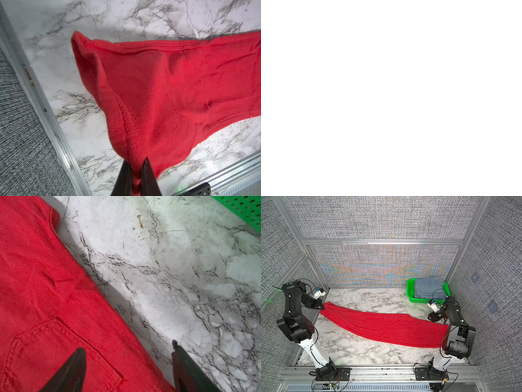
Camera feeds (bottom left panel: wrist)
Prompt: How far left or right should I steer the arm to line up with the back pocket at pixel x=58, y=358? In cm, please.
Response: Left by 9.4 centimetres.

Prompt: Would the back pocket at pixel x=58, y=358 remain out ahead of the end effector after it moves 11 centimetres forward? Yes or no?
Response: No.

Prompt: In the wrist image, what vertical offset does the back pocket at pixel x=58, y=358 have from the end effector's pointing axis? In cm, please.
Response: Down by 7.7 centimetres.

